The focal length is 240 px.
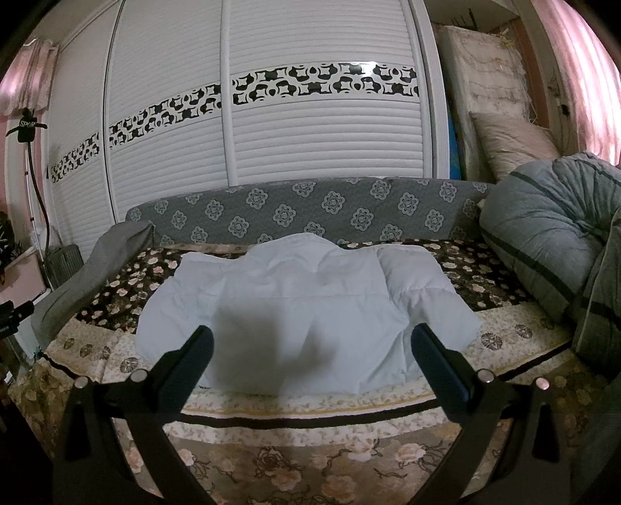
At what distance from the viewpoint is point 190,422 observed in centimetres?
23.8

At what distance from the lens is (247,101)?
88.5 cm

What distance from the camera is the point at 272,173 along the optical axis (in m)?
1.007

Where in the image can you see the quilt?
[551,233]

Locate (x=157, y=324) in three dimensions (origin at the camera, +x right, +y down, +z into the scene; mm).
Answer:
(-234, 104, 301)

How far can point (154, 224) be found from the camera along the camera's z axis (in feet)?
2.844

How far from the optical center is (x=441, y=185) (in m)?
0.734

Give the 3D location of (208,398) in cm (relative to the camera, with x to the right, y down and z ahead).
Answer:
(-15.0, 20.7, 28.1)

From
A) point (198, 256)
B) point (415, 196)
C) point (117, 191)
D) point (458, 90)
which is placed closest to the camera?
point (198, 256)

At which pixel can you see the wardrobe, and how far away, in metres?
[272,136], 0.946 metres

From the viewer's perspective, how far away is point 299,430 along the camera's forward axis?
0.238m

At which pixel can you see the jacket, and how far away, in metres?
(303,307), 0.285 metres

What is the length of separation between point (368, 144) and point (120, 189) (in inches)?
56.22

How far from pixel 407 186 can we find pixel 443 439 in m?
0.741

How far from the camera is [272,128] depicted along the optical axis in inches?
36.74

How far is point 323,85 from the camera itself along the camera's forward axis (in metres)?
0.850

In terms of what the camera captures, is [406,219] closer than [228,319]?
No

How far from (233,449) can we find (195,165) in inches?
46.40

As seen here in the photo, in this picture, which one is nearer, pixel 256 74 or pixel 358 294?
pixel 358 294

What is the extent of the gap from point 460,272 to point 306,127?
2.717ft
